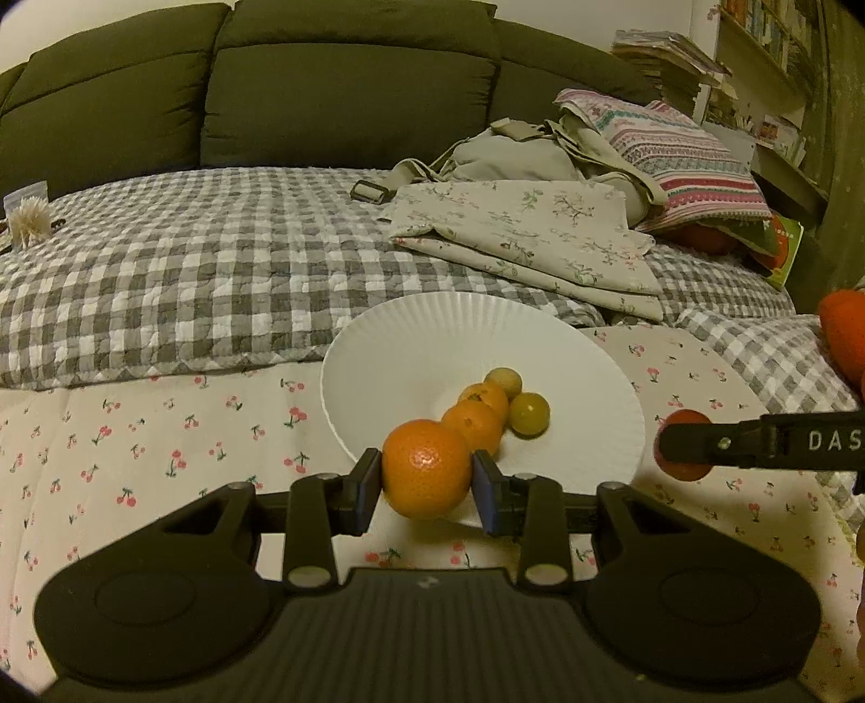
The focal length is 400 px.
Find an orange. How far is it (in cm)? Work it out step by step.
Pixel: (425, 457)
Edge pixels: (426, 419), (426, 518)
Apparent size = 518 - 419 = 99 px
Actual size ≈ 3.7 cm
Distance from the camera = focal length * actual size / apparent size = 400 * 3.7 / 99 = 14.9 cm
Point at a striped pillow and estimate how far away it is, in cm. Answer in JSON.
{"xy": [698, 172], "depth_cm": 46.9}
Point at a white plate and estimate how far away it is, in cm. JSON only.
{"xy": [404, 359], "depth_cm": 28.5}
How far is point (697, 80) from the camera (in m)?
0.73
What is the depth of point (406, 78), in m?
0.63
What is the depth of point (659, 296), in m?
0.41
